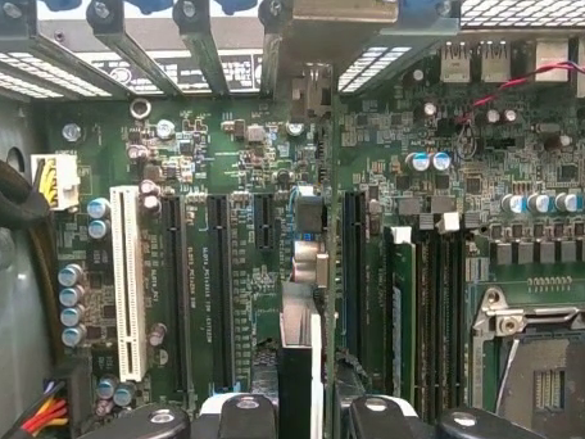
1. Find the real distance, not the image one, between the memory bank located at (x=403, y=306) and the motherboard located at (x=254, y=164). Answer in cm.
approx. 9.0 centimetres
2. The metal bracket located at (x=331, y=5) — depth? Answer in cm.
approx. 11.3 centimetres
3. how far away is the point at (x=289, y=7) from the camera in this shot
Answer in cm.
approx. 11.9 centimetres
4. is the point at (x=356, y=239) more distant from the lens than the point at (x=399, y=40)
yes
5. Checking: how far is the point at (x=548, y=143) from my camera right now? Answer in cm.
approx. 23.8 centimetres
6. Guess how far the point at (x=320, y=60) is from the lens. Answer in cm.
approx. 14.5 centimetres
7. Could you work out the distance between the point at (x=476, y=150) and the metal bracket located at (x=331, y=5)? Answer in cm.
approx. 14.7 centimetres
